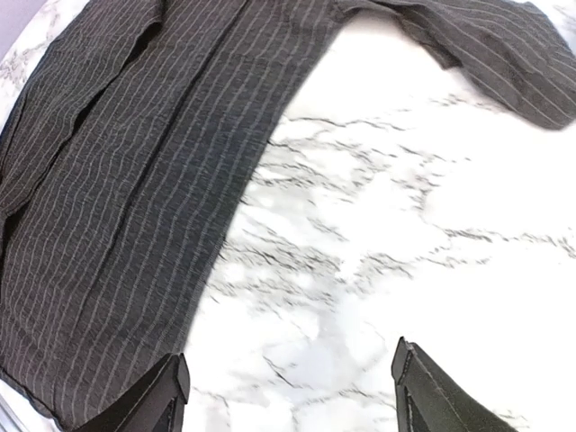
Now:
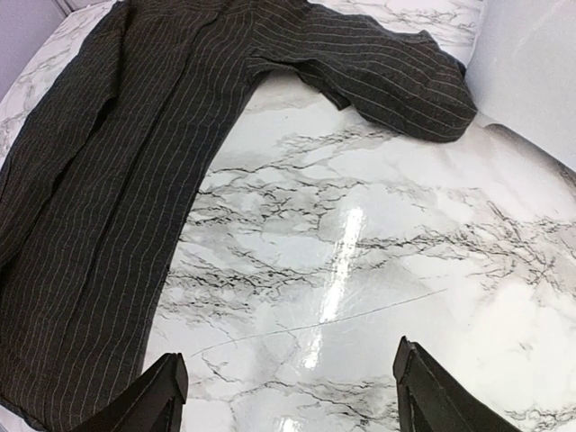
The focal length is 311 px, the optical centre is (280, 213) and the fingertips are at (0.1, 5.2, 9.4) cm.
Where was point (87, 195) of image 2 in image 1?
[119, 136]
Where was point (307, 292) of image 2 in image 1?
[405, 286]
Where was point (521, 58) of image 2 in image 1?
out of view
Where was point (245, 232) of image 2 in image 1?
[331, 201]
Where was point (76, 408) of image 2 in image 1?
[93, 400]
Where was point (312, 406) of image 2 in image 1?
[391, 419]
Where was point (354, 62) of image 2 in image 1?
[468, 18]
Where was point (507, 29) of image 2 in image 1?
out of view
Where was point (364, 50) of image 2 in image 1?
[478, 8]
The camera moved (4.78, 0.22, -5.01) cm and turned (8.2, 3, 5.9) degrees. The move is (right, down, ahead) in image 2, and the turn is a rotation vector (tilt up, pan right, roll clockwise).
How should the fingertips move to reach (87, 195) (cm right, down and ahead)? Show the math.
Same point in image 1: (119, 136)
Lens distortion: too large to triangulate
Depth by eye ≈ 26.5 cm
Right of the camera ≈ -19.0 cm
Down from the camera ≈ -1.7 cm
Offset = (right, down, depth) − fingertips = (-19.0, -1.7, 26.5) − (0.1, 5.2, 9.4) = (-19.1, -6.9, 17.1) cm
Is that point where the fingertips would close? no
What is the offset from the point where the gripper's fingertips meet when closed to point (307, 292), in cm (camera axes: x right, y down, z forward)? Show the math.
Same point in image 1: (405, 286)
Lens distortion: too large to triangulate
Depth by eye ≈ 20.8 cm
Right of the camera = (x − centre x) × depth / focal length = (307 − 280) × 20.8 / 311 = 1.8 cm
Down from the camera = (y − centre y) × depth / focal length = (292 − 213) × 20.8 / 311 = 5.3 cm
Offset = (right, down, depth) − fingertips = (1.8, 5.3, 20.8) − (0.1, 5.2, 9.4) = (1.7, 0.1, 11.4) cm
Is that point where the fingertips would close? no
